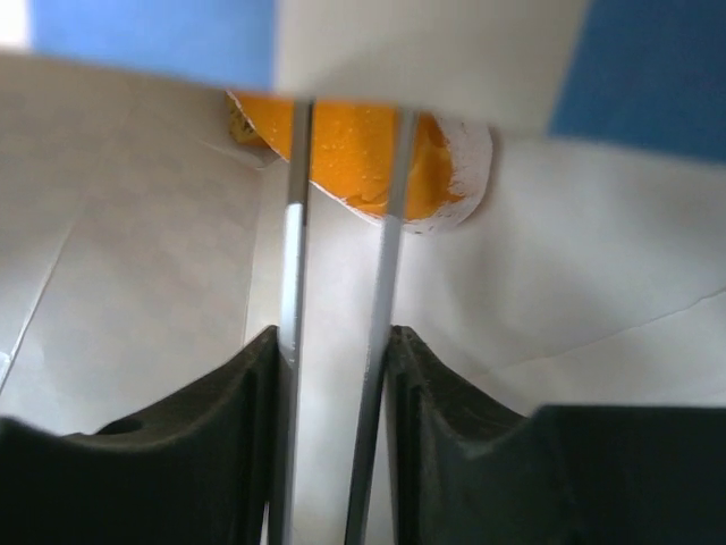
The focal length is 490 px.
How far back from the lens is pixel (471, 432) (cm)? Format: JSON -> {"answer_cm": 6.5}
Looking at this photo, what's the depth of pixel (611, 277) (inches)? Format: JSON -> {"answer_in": 6.9}
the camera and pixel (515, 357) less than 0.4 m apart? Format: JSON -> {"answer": true}
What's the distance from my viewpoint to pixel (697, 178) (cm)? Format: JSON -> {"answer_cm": 15.4}
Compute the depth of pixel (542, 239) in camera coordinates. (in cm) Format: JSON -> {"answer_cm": 19.5}
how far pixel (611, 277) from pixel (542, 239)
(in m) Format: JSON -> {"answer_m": 0.030}
